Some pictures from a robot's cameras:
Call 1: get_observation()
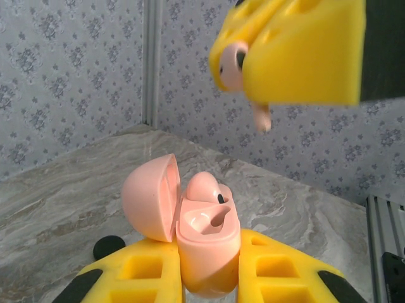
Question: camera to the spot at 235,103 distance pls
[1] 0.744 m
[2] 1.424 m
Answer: 1

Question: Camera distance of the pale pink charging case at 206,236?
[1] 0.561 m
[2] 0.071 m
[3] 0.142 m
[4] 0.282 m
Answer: 2

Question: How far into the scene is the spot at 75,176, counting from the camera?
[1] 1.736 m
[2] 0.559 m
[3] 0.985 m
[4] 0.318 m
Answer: 2

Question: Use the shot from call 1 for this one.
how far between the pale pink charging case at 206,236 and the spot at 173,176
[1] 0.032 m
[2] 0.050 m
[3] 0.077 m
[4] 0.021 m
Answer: 1

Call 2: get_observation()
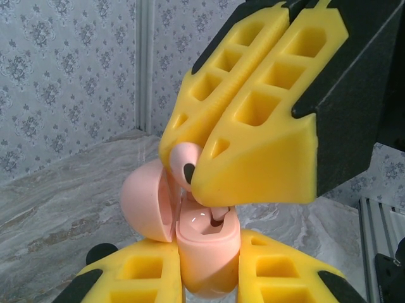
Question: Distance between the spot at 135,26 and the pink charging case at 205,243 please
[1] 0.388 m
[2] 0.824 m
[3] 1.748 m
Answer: 2

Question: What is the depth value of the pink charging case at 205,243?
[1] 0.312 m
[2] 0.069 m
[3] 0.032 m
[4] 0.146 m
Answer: 2

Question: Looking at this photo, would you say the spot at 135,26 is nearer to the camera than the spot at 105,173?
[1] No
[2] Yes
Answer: 1

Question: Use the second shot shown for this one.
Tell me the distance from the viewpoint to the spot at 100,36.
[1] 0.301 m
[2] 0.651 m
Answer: 2

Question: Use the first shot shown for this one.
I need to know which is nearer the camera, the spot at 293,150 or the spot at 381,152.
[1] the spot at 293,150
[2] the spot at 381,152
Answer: 2

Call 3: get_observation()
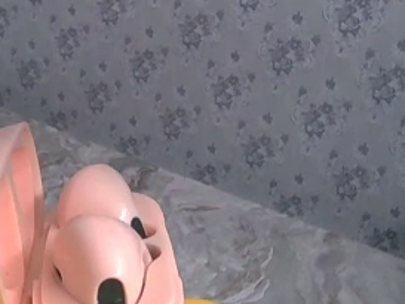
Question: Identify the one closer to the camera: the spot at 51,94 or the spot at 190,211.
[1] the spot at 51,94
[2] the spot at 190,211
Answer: 2

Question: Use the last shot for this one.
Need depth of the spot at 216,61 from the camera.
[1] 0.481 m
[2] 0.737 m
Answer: 2

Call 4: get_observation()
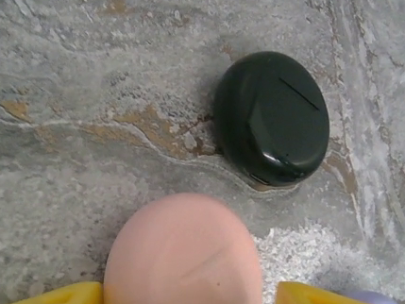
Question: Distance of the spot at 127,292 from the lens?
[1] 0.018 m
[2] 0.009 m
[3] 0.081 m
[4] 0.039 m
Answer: 3

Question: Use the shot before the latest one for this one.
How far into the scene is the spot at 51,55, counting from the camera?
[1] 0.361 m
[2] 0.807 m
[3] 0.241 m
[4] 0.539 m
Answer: 2

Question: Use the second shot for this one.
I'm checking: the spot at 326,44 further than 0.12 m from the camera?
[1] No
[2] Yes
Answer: 1

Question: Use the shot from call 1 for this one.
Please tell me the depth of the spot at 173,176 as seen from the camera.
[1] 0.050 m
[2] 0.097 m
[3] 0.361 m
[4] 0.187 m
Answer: 2

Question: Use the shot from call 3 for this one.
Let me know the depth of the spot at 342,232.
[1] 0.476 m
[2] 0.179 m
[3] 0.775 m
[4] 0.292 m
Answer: 3

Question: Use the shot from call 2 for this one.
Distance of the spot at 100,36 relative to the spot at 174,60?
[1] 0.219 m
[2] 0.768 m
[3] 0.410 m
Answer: 1

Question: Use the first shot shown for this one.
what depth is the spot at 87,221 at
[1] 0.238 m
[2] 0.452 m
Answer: 2

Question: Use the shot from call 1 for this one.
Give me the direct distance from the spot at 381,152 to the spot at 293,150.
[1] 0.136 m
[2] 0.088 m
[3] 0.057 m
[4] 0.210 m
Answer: 4

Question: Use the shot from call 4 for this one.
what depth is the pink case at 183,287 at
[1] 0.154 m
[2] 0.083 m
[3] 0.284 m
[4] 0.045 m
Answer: 2

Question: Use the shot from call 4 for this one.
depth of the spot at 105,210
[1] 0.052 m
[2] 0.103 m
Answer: 2

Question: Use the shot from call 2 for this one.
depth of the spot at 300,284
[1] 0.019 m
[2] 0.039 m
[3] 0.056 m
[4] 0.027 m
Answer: 3

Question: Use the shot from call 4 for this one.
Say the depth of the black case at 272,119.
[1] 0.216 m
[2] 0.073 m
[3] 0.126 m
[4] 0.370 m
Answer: 3

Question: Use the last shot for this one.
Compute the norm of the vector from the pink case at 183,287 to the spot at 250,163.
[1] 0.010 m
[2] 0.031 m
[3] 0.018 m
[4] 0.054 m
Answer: 4

